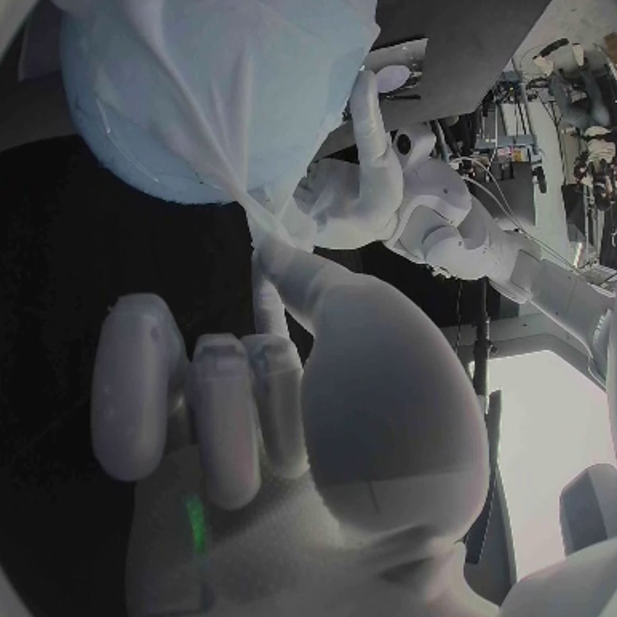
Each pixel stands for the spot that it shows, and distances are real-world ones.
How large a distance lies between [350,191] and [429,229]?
0.10 meters

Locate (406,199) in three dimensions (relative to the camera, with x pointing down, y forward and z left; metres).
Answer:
(-0.097, 0.211, -0.107)

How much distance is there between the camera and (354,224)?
0.22 meters

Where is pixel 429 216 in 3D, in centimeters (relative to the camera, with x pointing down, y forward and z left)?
(-8.6, 21.7, -13.9)

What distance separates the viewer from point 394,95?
341 mm

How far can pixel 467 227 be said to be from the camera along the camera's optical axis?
0.23m

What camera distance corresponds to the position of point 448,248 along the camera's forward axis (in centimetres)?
22.6

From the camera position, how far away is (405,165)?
0.652 feet

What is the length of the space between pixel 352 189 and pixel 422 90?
1.152 ft

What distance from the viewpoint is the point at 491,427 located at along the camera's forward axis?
40.5 centimetres

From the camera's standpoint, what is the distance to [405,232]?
0.812ft

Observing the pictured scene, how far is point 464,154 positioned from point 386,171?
2.393ft

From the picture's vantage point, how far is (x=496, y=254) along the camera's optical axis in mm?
247

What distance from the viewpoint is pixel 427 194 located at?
0.20 meters

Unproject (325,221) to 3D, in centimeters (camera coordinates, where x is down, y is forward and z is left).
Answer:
(-7.5, 22.5, -1.8)

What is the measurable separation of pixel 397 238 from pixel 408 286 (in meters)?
2.66
